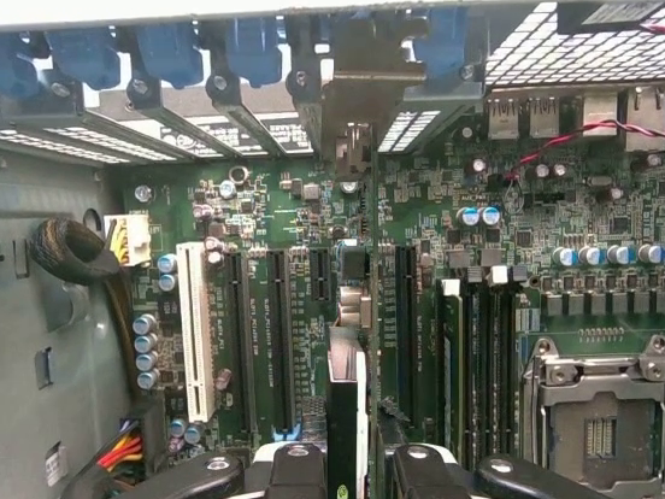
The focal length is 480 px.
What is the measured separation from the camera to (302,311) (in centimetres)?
23.3

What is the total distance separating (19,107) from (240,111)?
0.184 feet

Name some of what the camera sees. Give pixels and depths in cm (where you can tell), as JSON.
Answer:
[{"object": "gpu", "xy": [346, 452]}, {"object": "processor socket", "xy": [599, 423], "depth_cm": 23.2}, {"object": "motherboard", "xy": [521, 238], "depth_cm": 22.8}]

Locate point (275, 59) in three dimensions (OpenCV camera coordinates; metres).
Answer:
(-0.013, -0.043, 0.110)

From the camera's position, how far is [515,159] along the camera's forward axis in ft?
0.732

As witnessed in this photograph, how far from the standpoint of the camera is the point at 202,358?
0.736 ft

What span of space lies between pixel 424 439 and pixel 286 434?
69 millimetres

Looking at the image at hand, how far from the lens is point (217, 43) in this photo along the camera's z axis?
0.111m

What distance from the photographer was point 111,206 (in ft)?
0.751

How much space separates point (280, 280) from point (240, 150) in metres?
0.063

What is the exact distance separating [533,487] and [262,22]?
0.356ft

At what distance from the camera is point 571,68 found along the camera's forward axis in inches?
6.65

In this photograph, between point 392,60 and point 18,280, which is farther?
point 18,280

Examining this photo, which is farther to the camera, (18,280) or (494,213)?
(494,213)

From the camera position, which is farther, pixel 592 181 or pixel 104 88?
pixel 592 181

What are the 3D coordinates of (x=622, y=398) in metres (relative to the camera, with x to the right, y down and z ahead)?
(0.141, 0.073, 0.228)

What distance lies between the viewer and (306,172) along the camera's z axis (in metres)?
0.229

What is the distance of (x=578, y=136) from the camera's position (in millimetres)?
203
